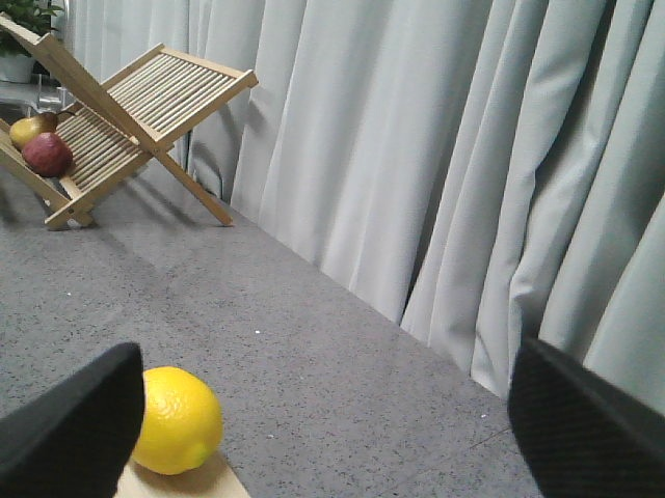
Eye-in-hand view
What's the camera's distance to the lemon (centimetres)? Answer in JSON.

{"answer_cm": 34}

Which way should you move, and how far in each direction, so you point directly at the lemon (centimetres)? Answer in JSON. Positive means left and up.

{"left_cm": 10, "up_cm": -16}

